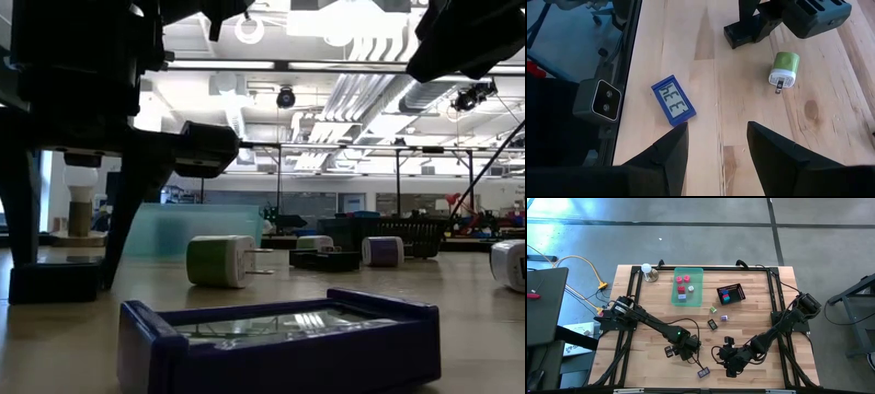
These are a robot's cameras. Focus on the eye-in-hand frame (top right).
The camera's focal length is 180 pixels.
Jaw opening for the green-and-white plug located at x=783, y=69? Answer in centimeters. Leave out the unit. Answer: 2.8
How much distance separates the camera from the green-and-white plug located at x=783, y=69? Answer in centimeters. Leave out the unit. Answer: 21.0
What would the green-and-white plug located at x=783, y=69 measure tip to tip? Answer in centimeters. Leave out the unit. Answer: 5.2
